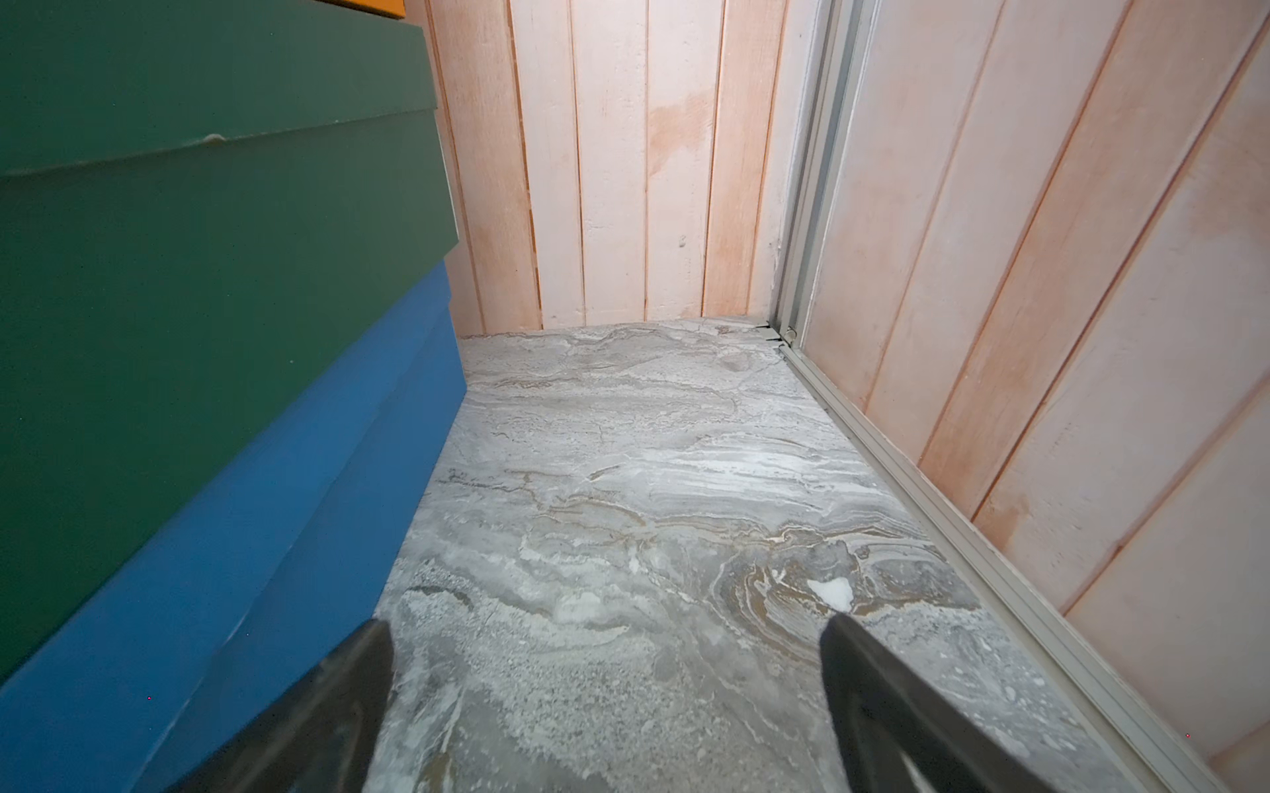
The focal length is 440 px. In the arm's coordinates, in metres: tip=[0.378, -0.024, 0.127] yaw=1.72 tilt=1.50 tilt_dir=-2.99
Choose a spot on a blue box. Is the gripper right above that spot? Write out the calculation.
Blue box: pixel (241, 549)
Spot straight below the gripper: below the image
Gap right in the image ≈ -0.125 m
Gap up in the image ≈ 0.044 m
Image right, in the arm's axes = (cos(yaw), sin(yaw)) = (cos(1.72), sin(1.72)) = (-0.149, 0.989)
Image up, in the arm's axes = (-sin(yaw), cos(yaw)) = (-0.989, -0.149)
Move = gap right × image right + gap up × image up = -0.125 × (-0.149, 0.989) + 0.044 × (-0.989, -0.149) = (-0.025, -0.130) m
Goal = tip + move = (0.378, -0.024) + (-0.025, -0.130) = (0.353, -0.154) m
Distance to move = √((-0.025)² + (-0.130)²) = 0.132 m
Lined up (within 0.02 m)? 0.132 ≥ 0.02, so no
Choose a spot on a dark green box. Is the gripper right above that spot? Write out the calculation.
Dark green box: pixel (206, 240)
Spot straight below the gripper: below the image
Gap right in the image ≈ -0.117 m
Gap up in the image ≈ 0.075 m
Image right, in the arm's axes = (cos(yaw), sin(yaw)) = (cos(1.72), sin(1.72)) = (-0.149, 0.989)
Image up, in the arm's axes = (-sin(yaw), cos(yaw)) = (-0.989, -0.149)
Move = gap right × image right + gap up × image up = -0.117 × (-0.149, 0.989) + 0.075 × (-0.989, -0.149) = (-0.057, -0.127) m
Goal = tip + move = (0.378, -0.024) + (-0.057, -0.127) = (0.321, -0.151) m
Distance to move = √((-0.057)² + (-0.127)²) = 0.139 m
Lined up (within 0.02 m)? 0.139 ≥ 0.02, so no
